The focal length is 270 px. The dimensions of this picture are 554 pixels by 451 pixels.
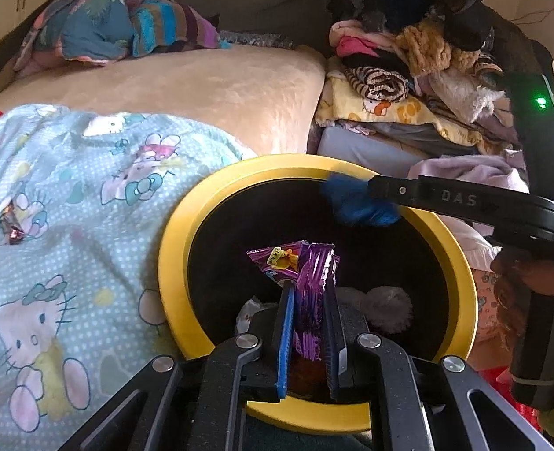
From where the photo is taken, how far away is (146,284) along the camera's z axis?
6.96 inches

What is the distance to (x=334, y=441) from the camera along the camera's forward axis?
13.1 centimetres

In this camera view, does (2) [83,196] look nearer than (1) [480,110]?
Yes

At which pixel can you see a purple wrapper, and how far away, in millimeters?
(312, 279), 110 millimeters

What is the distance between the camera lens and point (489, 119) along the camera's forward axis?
66.0 cm

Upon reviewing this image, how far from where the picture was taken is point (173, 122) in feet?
1.12

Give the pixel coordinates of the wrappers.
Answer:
(11, 220)

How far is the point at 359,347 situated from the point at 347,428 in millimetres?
84

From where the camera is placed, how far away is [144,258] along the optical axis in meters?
0.19

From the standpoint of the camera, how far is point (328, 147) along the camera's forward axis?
0.90m

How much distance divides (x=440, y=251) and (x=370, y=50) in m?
0.83

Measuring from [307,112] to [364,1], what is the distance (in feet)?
1.63

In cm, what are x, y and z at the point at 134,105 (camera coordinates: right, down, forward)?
(-29.1, -23.6, 44.9)

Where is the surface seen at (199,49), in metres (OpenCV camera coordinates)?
(-0.326, -0.690, 0.882)

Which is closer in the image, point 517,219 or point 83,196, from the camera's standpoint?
point 517,219

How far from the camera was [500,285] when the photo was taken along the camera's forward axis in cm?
12.2

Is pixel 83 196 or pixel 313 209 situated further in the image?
pixel 313 209

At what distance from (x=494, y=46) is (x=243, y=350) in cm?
111.3

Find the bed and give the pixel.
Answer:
[240,91]

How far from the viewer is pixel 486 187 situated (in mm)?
103
